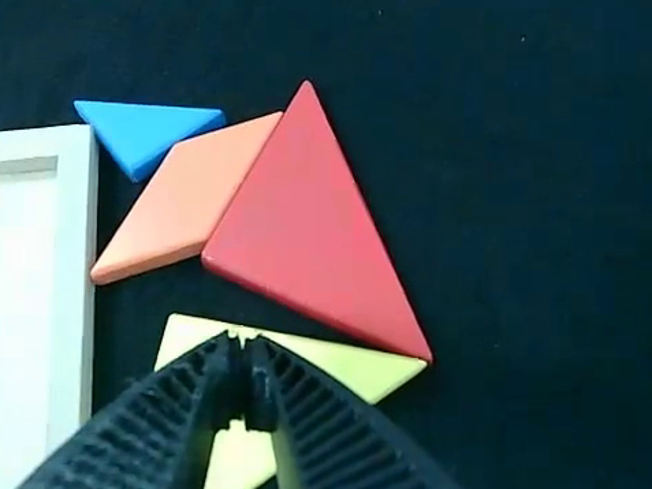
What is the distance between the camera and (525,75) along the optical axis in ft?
0.666

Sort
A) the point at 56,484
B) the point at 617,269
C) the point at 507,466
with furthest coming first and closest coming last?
the point at 617,269
the point at 507,466
the point at 56,484

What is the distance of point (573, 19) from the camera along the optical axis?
0.211m

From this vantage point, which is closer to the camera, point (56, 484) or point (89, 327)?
point (56, 484)

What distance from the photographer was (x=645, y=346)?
0.556 feet

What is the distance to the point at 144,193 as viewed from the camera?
18.1cm

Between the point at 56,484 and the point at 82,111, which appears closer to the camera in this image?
the point at 56,484

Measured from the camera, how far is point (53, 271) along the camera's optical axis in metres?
0.172

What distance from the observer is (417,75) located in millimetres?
203

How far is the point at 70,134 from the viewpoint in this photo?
0.187m

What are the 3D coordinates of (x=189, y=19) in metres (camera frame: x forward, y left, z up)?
(0.212, 0.047, 0.077)

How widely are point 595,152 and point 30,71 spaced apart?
0.593 feet

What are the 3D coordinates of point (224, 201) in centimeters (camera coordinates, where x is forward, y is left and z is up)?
(18.0, 3.0, 1.3)

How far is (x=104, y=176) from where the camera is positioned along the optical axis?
0.188 metres

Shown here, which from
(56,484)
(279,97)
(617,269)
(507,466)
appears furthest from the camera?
(279,97)

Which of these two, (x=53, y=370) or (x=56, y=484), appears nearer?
(x=56, y=484)

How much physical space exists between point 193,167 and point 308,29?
0.211 feet

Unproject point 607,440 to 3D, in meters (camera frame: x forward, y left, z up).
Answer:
(0.160, -0.070, -0.049)

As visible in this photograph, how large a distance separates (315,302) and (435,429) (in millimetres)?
45

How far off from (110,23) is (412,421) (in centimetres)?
16.3

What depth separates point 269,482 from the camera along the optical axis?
15.5 cm

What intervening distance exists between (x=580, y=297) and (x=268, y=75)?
11.5 centimetres

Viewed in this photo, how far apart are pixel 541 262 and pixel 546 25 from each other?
0.275ft
